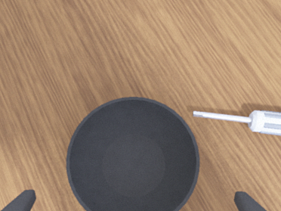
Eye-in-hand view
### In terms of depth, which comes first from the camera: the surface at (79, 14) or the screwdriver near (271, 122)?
The screwdriver near (271, 122).

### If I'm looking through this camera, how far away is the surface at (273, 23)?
33.8cm.

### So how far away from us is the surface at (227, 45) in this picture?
32.8cm.

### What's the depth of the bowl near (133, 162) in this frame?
27.7cm.

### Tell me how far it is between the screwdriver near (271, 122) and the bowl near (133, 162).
13.9cm.

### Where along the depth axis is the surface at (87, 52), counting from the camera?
32.7cm.

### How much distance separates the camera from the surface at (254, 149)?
28.5cm.

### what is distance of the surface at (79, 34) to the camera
33.5cm.

